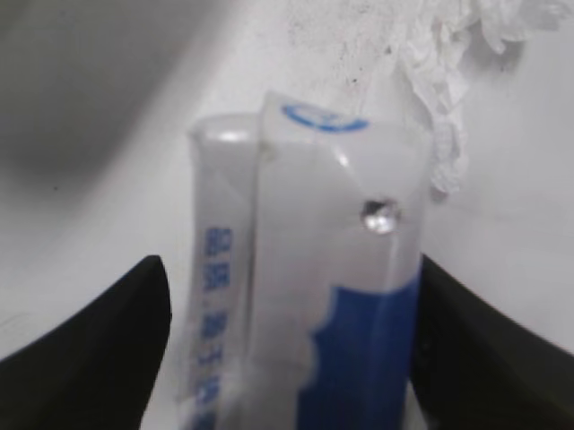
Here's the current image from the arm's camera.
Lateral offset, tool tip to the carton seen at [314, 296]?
Right by 3 mm.
